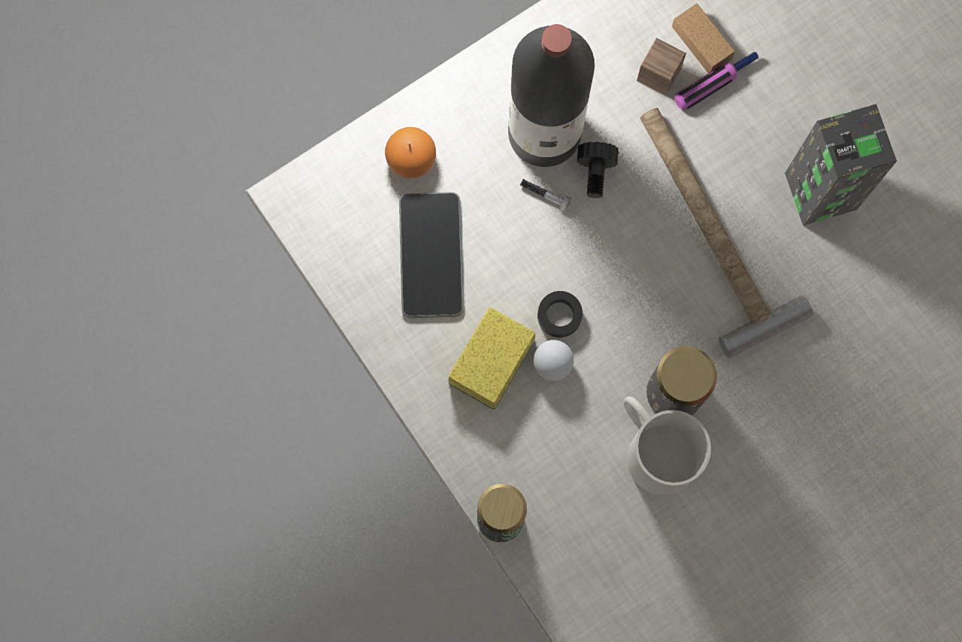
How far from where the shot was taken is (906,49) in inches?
82.35

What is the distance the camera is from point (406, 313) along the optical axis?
201.6 cm

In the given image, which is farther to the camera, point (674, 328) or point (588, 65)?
point (674, 328)

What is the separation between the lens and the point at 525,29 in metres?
2.095

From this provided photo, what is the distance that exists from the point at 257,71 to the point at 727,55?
3.933 ft

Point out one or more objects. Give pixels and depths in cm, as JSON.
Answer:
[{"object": "bolt", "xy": [597, 164], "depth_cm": 202.7}, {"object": "screwdriver", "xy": [711, 83], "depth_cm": 205.8}]

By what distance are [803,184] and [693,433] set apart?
1.034 ft

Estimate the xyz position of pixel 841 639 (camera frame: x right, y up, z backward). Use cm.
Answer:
(40.6, -35.8, -195.2)

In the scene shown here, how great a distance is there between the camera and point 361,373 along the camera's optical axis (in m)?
2.930

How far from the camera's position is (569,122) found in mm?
1909

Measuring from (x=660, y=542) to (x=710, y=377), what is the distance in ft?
0.703

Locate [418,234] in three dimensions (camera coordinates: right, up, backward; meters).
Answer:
(-0.073, 0.102, -2.035)

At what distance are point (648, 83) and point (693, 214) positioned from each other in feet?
0.555

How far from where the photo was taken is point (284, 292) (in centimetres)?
295.8

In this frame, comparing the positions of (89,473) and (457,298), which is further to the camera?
(89,473)

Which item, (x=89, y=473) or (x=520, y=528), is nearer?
(x=520, y=528)

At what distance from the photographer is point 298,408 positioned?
2918 mm

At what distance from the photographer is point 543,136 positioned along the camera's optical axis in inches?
76.59
